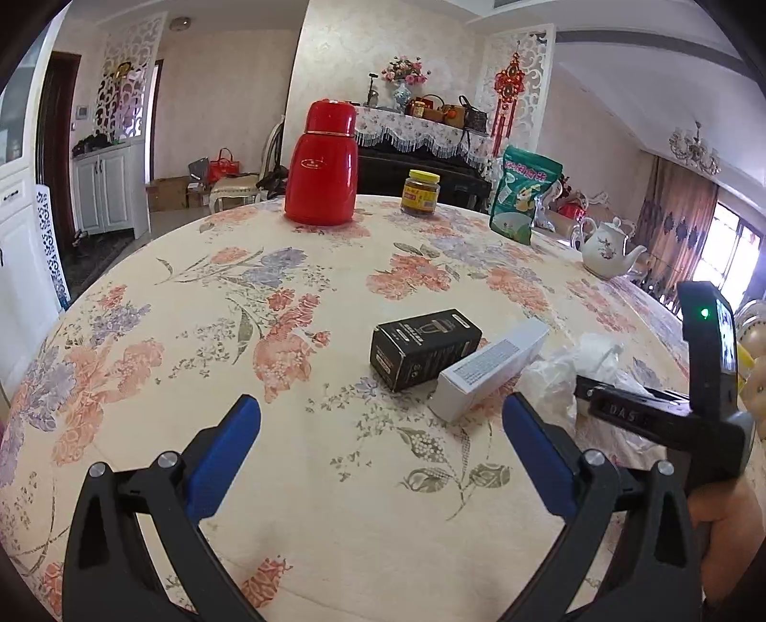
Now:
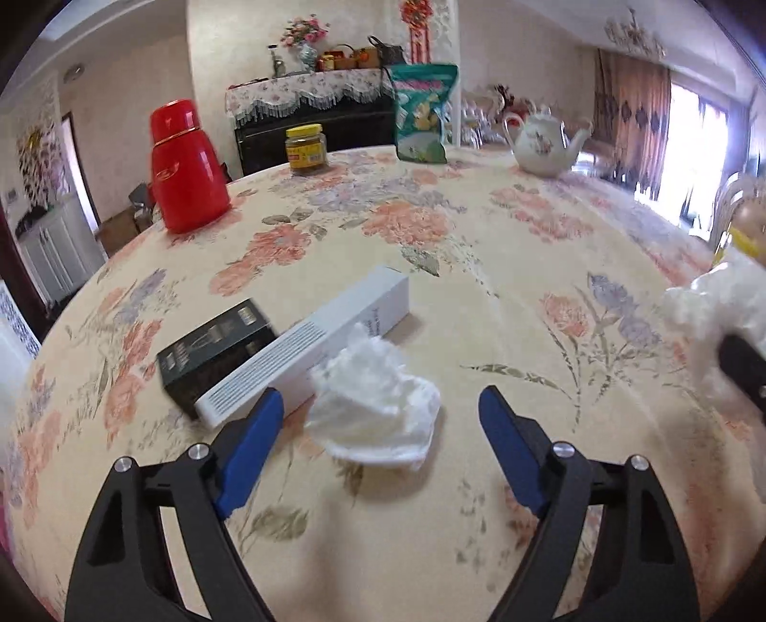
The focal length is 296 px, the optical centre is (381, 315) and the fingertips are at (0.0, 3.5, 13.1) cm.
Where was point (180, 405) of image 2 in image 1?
[382, 376]
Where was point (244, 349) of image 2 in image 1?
[463, 344]
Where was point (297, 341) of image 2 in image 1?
[504, 349]
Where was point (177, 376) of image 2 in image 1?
[416, 349]
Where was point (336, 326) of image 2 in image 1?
[523, 346]
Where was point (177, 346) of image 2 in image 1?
[402, 325]
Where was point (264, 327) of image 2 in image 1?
[479, 333]
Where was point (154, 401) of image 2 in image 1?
[336, 368]
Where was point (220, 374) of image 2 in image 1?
[442, 358]
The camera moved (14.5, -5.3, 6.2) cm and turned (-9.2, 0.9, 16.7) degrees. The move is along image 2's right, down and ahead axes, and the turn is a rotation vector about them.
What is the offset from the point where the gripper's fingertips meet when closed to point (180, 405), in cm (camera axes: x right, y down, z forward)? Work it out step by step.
In image 1: (382, 376)
Lens distortion: too large to triangulate
Depth by eye ≈ 15.0 cm
Right of the camera ≈ -12.8 cm
Down from the camera ≈ 5.8 cm
Offset = (right, down, depth) - fingertips = (-12.8, 5.8, 15.0) - (0.0, 3.5, 13.1) = (-12.8, 2.3, 1.9) cm
Between the fingers? no
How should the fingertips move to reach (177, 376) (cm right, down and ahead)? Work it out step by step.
In image 1: (416, 349)
Lens distortion: too large to triangulate
Depth by eye ≈ 14.3 cm
Right of the camera ≈ -12.2 cm
Down from the camera ≈ 3.6 cm
Offset = (right, down, depth) - fingertips = (-12.2, 3.6, 14.3) - (0.0, 3.5, 13.1) = (-12.2, 0.1, 1.2) cm
Between the fingers? no
